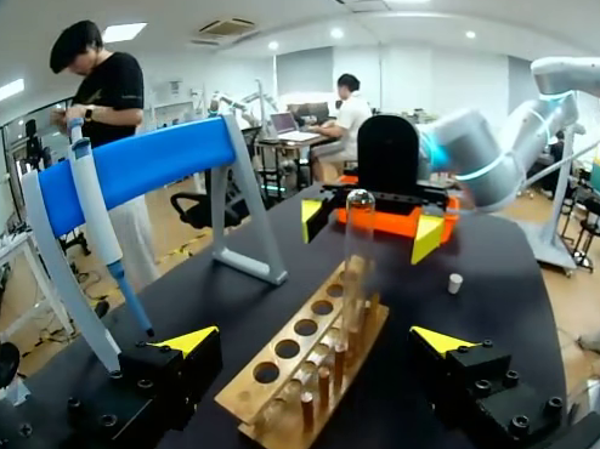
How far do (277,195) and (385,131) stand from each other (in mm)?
2287

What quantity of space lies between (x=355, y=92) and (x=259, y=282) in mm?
2484

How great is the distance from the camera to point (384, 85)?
4506 mm

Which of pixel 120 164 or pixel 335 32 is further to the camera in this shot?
pixel 335 32

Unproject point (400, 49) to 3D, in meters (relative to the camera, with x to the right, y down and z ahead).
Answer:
(1.926, -3.542, 3.990)

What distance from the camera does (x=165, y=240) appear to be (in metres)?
2.264

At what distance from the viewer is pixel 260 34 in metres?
3.628

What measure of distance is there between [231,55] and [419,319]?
6.112 metres

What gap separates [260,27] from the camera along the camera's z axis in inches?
134.34

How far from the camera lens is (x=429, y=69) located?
12.740 ft

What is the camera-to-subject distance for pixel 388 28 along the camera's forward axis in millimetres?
3255

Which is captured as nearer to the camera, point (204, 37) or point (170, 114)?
point (204, 37)

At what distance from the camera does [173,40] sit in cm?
309.9

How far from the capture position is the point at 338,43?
443.0 centimetres

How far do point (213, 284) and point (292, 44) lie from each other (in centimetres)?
566.7

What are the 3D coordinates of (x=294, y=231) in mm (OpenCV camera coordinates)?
(-12, 15, 585)

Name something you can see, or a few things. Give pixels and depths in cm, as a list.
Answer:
- tube (357, 249): 17.8 cm

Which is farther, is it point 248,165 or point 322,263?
point 322,263
